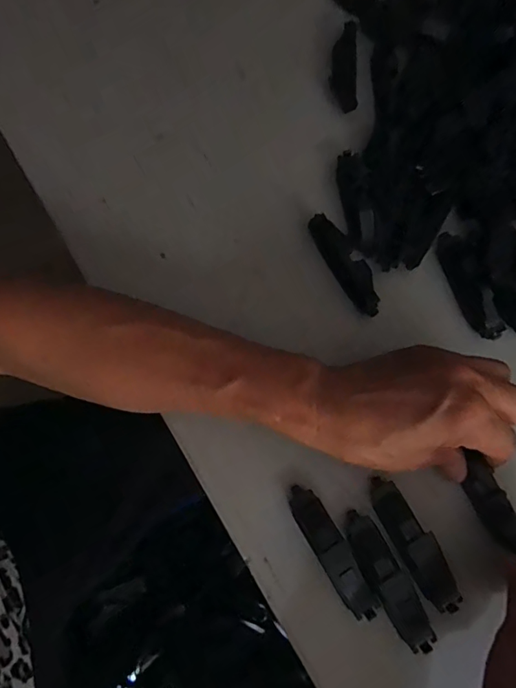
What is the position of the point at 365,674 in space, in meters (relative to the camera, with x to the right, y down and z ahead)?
(0.064, 0.197, 0.286)

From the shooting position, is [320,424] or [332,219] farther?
[332,219]

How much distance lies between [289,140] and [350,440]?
0.755 feet

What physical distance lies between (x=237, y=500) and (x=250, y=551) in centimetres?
3.1

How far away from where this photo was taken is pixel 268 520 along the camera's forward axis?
29.9 centimetres

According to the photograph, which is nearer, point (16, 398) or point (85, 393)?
point (85, 393)

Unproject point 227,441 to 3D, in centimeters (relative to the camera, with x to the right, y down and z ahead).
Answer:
(-1.9, 6.3, 30.9)

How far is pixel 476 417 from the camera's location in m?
0.24

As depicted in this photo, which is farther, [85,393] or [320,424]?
[85,393]

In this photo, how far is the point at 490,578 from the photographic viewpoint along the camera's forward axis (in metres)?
0.29

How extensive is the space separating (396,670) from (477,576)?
0.07 metres

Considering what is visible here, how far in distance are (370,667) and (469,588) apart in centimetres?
7.6

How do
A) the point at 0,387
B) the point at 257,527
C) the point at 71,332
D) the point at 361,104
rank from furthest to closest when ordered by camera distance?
1. the point at 0,387
2. the point at 361,104
3. the point at 257,527
4. the point at 71,332

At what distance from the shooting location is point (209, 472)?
308 millimetres

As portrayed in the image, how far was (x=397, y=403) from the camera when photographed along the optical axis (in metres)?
0.25

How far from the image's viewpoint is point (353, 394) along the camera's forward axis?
26.0cm

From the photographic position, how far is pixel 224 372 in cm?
27.5

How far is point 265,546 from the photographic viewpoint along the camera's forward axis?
0.29m

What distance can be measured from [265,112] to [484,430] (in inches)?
10.63

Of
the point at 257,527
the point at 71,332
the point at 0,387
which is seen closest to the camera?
the point at 71,332

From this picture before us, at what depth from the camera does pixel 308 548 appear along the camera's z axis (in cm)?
29.2

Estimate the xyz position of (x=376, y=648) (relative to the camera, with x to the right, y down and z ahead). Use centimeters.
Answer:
(7.0, 18.0, 28.4)

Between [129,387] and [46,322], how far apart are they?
0.06 m
